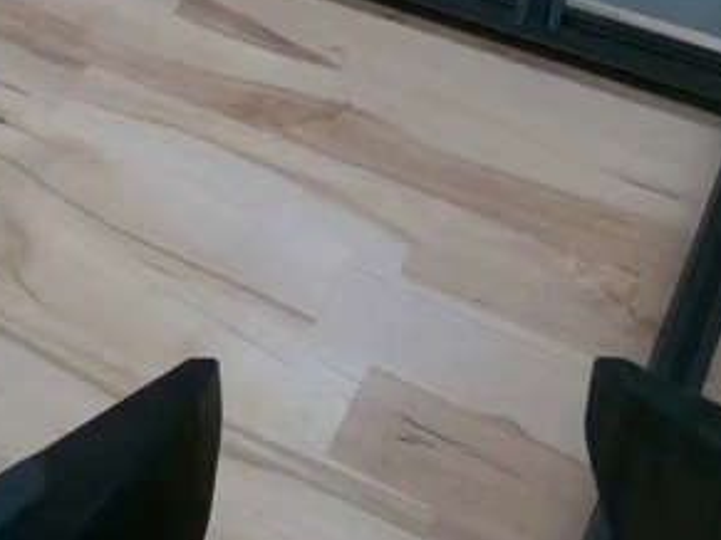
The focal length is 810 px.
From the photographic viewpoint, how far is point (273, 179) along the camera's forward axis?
398 millimetres

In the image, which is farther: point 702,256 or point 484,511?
point 702,256

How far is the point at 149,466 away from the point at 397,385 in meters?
0.278

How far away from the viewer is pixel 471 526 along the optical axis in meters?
0.327

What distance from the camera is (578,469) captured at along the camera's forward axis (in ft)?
1.092

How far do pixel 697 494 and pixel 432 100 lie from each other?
34.7 centimetres

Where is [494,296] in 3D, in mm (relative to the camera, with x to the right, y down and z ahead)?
(60, 12, 365)

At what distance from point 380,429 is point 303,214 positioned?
4.38 inches

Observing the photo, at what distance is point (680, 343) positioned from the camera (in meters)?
0.342

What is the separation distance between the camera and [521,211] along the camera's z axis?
1.247 feet

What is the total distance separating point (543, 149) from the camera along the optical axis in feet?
1.287

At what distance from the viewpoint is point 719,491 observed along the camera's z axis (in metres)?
0.076

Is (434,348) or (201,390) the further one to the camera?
(434,348)

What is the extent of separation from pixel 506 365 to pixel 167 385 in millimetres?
272

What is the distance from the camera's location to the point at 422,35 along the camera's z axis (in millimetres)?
425

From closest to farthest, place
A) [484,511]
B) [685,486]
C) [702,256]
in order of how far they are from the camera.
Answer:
[685,486]
[484,511]
[702,256]

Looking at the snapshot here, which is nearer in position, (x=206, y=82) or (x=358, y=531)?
(x=358, y=531)

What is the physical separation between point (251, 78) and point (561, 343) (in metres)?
0.210

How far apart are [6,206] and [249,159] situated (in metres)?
0.128

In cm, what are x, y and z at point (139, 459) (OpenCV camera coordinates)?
(-2.1, 1.8, 7.6)

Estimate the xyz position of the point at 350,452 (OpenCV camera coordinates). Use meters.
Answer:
(-0.005, 0.077, 0.342)

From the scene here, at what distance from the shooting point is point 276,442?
0.347 m

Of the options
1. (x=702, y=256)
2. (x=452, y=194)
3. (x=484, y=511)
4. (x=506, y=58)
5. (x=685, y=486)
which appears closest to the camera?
(x=685, y=486)
